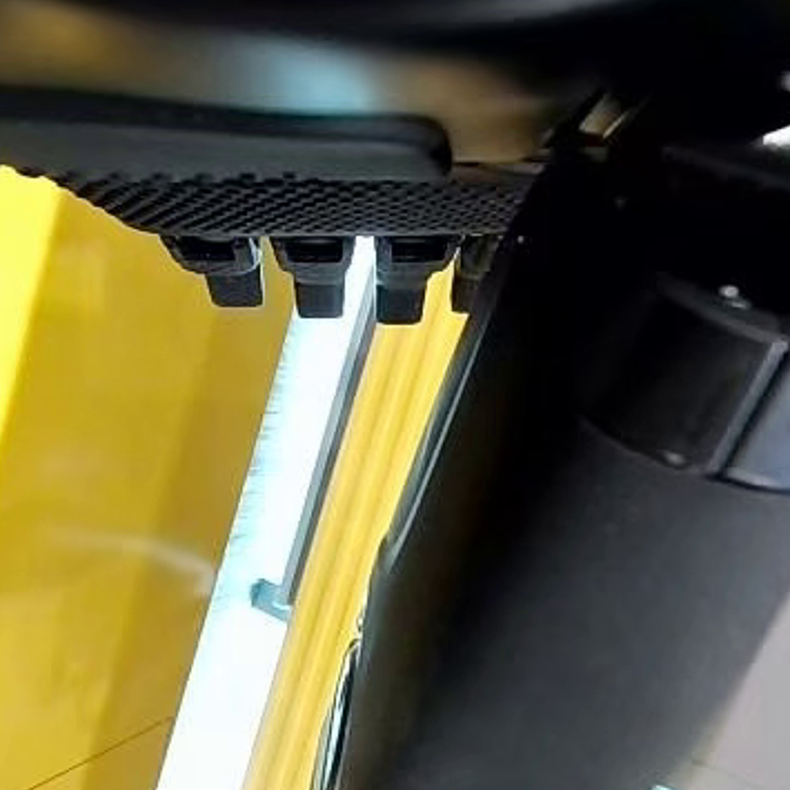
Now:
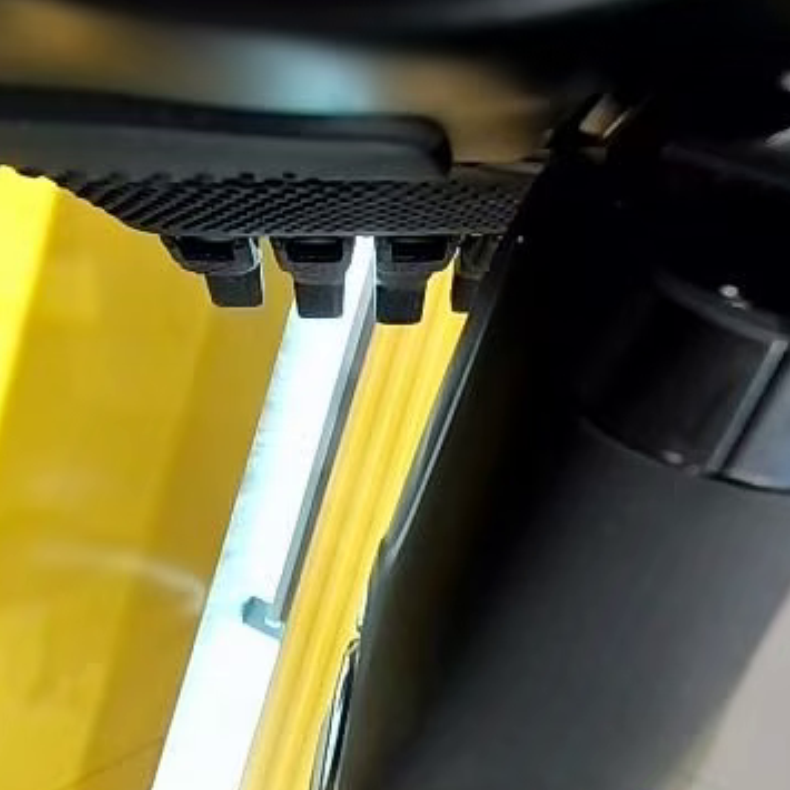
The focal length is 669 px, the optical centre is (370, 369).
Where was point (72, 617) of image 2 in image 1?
[84, 598]
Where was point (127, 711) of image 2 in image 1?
[139, 691]
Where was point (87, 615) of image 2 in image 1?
[99, 596]
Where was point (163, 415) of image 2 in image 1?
[174, 398]
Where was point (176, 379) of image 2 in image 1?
[188, 362]
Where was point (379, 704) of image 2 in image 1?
on the gripper
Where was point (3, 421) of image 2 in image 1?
[14, 403]
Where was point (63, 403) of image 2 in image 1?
[74, 386]
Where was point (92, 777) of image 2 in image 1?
[104, 756]
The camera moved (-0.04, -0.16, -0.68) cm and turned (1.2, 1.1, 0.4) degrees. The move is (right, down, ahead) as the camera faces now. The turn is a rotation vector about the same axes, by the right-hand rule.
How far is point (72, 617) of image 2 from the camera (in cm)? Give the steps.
Match in image 1: (84, 598)
Lens distortion: small
With the camera's turn undone = (84, 598) rotated by (-1.2, -1.1, -0.4) degrees = (68, 618)
Shift in x = 68 - 72 = -4 px, too small to triangulate
Depth ≈ 64.5 cm
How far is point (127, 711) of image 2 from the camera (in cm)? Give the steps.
Match in image 1: (139, 691)
Lens distortion: small
With the camera's turn undone = (139, 691) rotated by (-1.2, -1.1, -0.4) degrees = (124, 712)
Shift in x = 124 - 127 = -3 px, too small to triangulate
Depth ≈ 76.5 cm
